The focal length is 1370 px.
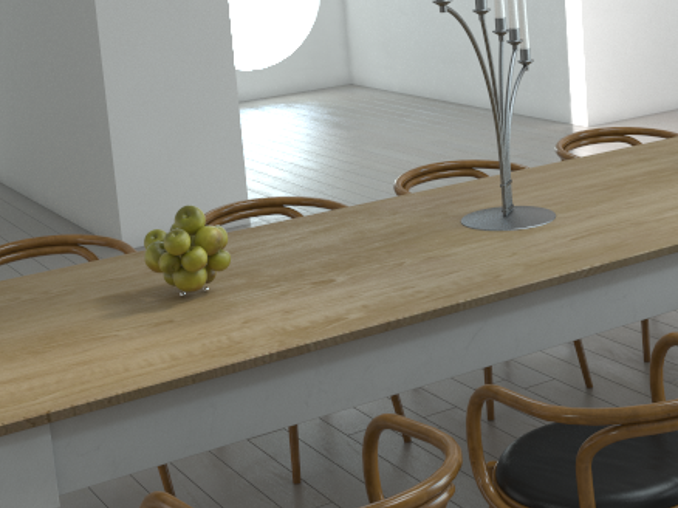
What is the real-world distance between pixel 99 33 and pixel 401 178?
2.60 m

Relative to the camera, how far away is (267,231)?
12.8 feet

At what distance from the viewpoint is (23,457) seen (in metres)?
2.73

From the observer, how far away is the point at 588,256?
11.0ft

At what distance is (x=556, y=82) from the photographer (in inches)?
370

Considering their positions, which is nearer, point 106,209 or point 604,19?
point 106,209

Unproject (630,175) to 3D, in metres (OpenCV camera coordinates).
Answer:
(0.90, -0.24, 4.16)

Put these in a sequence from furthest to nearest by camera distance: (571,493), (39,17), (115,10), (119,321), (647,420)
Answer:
(39,17) → (115,10) → (119,321) → (571,493) → (647,420)

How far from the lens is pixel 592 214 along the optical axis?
3750mm

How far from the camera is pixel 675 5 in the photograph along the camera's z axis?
9.37 meters

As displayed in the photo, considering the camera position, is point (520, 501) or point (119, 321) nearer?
point (520, 501)

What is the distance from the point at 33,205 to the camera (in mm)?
8332

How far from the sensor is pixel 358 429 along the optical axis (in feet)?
14.9

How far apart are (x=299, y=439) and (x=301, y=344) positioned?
64.4 inches

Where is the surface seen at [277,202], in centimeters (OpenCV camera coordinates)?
(-20, -18, 463)

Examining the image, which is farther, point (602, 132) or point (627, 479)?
point (602, 132)

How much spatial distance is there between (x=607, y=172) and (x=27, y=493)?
7.13 ft

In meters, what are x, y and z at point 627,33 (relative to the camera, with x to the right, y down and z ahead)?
(1.98, -1.51, 9.21)

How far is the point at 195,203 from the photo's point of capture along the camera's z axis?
7.23m

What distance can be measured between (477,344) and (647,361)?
6.01 feet

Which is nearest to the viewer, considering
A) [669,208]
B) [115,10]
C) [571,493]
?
[571,493]

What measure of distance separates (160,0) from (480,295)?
13.8 feet

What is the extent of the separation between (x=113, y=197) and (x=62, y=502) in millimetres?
3014
